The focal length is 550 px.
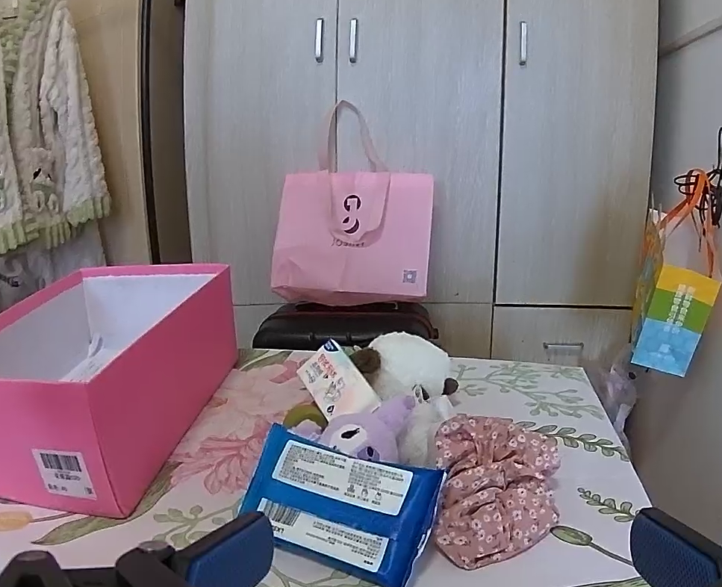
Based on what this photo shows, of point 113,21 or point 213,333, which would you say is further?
point 113,21

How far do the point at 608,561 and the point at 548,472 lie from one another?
7.7 cm

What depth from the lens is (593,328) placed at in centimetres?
122.1

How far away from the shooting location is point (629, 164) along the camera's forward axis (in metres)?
1.103

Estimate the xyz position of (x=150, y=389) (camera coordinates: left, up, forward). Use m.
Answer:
(0.162, -0.067, 0.398)

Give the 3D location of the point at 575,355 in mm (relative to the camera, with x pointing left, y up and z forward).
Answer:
(-506, -141, 1245)

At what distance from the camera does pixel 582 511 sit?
342 mm

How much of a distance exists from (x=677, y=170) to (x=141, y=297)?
39.62 inches

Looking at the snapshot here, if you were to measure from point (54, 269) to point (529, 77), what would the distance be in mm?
1207

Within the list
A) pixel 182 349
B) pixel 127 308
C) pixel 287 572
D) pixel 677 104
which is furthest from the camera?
pixel 677 104

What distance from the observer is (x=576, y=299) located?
3.955 ft

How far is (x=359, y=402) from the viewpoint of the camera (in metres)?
0.406

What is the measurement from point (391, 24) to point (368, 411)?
94.7 cm

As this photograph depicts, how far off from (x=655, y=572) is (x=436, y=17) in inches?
45.85

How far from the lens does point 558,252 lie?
3.857ft

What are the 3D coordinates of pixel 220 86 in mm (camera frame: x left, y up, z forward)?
(317, 461, 1143)

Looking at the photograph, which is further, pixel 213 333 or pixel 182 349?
pixel 213 333

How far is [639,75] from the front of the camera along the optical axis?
104.2 cm

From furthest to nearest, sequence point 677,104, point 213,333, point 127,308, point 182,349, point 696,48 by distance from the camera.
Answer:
point 677,104
point 696,48
point 127,308
point 213,333
point 182,349

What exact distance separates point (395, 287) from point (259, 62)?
0.577 meters

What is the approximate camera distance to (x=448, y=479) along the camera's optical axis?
33.5 centimetres

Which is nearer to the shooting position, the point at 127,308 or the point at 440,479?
the point at 440,479

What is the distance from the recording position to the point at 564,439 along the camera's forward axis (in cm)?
43.4
